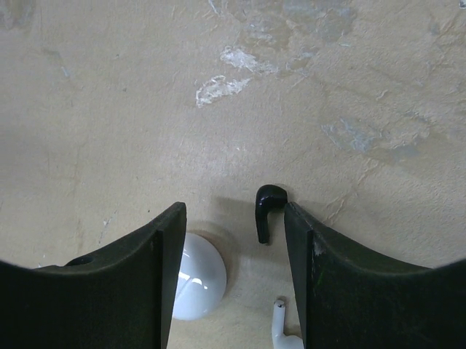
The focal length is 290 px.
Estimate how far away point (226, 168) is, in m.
0.164
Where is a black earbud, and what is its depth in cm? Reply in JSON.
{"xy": [269, 196], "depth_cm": 15.1}
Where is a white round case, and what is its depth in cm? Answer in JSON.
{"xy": [198, 284], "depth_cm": 15.3}
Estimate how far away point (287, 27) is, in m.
0.147
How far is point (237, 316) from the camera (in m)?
0.168
